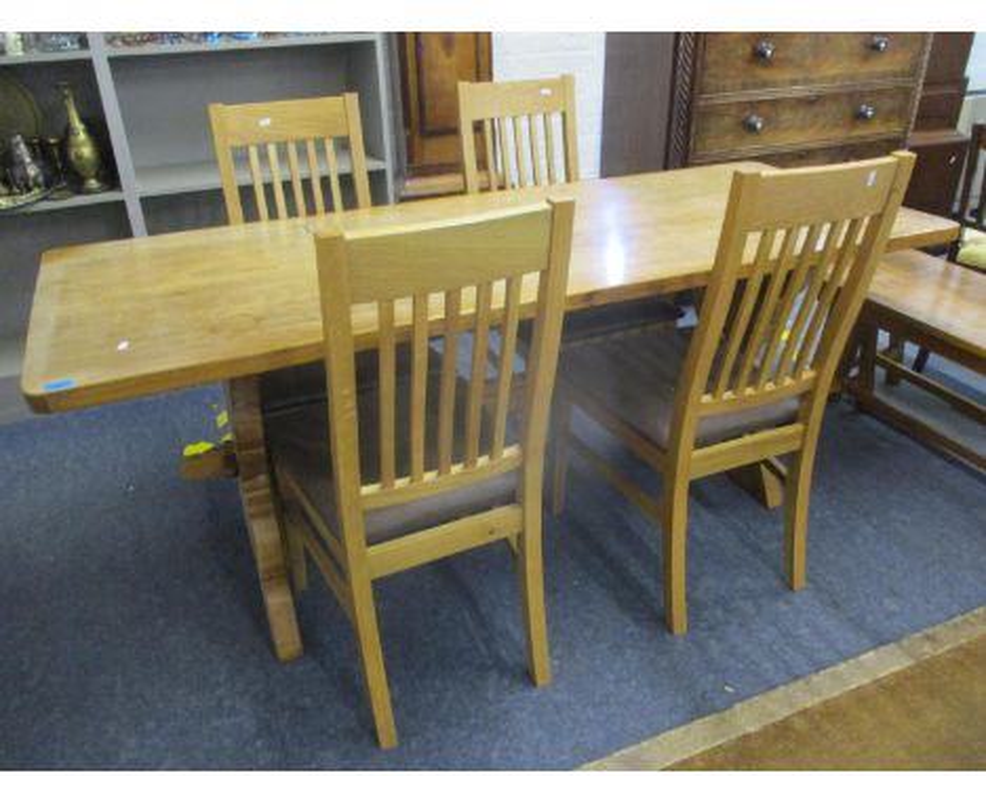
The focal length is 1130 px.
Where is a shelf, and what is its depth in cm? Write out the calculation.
Position in the image: (234, 45)
Opposite edges: (108, 53), (376, 36)
Size in pixels = √((376 − 108)² + (53 − 36)²) = 269 px
Real size ≈ 71.2 cm
Depth = focal length × real size ÷ size in pixels = 1130 × 71.2 ÷ 269 = 299.1 cm
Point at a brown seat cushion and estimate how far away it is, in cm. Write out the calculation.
Position in the image: (390, 521)
Opposite edges: (268, 435), (515, 500)
Size in pixels = √((515 − 268)² + (500 − 435)²) = 255 px
Real size ≈ 48.1 cm
Depth = focal length × real size ÷ size in pixels = 1130 × 48.1 ÷ 255 = 213.1 cm
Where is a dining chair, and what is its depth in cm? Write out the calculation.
Position in the image: (424, 420)
Opposite edges: (382, 744), (470, 218)
Size in pixels = √((470 − 382)² + (744 − 218)²) = 533 px
Real size ≈ 93.7 cm
Depth = focal length × real size ÷ size in pixels = 1130 × 93.7 ÷ 533 = 198.7 cm
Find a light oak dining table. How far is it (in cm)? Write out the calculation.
Position in the image: (281, 321)
Opposite edges: (22, 378), (957, 226)
Size in pixels = √((957 − 22)² + (378 − 226)²) = 947 px
Real size ≈ 183.1 cm
Depth = focal length × real size ÷ size in pixels = 1130 × 183.1 ÷ 947 = 218.5 cm
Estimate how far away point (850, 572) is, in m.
2.55
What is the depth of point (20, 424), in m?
3.24
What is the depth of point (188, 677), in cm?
230.9
